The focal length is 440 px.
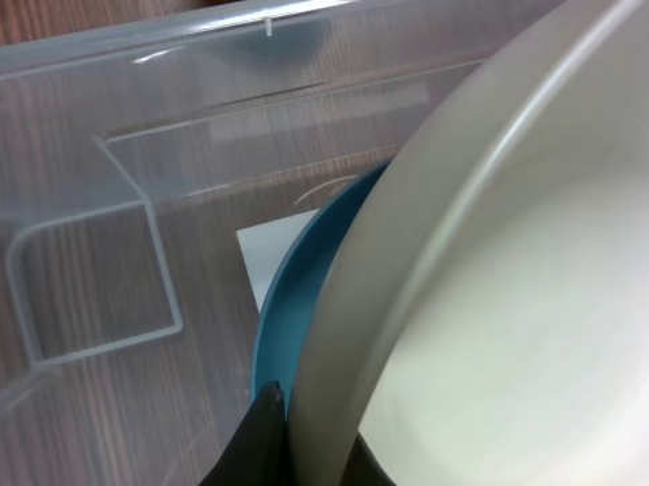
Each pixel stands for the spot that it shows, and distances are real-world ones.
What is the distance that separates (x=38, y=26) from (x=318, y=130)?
0.155 metres

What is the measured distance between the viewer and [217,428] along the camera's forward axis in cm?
22.7

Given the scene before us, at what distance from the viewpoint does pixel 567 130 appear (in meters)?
0.095

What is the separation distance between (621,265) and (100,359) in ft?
0.738

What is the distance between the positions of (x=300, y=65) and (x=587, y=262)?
7.12 inches

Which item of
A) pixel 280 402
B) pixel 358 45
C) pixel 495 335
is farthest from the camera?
pixel 358 45

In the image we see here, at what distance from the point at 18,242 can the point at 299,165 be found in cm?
15.0

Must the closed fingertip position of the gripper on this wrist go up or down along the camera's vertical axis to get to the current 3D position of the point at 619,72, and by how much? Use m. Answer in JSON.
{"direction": "up", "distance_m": 0.069}

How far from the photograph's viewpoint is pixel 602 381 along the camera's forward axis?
0.443 feet

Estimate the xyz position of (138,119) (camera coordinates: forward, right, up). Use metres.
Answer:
(0.226, -0.098, 0.065)

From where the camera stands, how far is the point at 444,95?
0.253m

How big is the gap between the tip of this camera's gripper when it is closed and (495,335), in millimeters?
54

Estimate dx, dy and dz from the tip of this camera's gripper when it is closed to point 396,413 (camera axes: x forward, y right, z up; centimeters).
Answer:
(1.9, 2.3, -0.9)

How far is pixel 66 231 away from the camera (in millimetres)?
219

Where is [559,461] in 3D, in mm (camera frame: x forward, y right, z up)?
(140, 73, -68)

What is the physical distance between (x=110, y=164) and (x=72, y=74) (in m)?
0.051

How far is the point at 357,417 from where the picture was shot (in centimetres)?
6.4

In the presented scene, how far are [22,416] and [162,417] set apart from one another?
6.9 cm

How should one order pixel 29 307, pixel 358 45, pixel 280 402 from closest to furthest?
1. pixel 280 402
2. pixel 29 307
3. pixel 358 45

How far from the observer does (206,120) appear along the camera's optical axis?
0.232m

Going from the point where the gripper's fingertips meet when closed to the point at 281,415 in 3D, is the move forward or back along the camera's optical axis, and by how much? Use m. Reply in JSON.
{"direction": "back", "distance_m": 0.020}

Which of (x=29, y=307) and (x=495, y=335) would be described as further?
(x=29, y=307)

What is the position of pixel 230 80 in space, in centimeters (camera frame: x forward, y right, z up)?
(23.4, -5.1, 8.8)

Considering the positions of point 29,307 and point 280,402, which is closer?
point 280,402

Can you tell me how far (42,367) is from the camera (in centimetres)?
21.5

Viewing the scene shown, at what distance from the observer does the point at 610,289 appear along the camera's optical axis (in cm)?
12.3

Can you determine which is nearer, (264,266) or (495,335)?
(495,335)
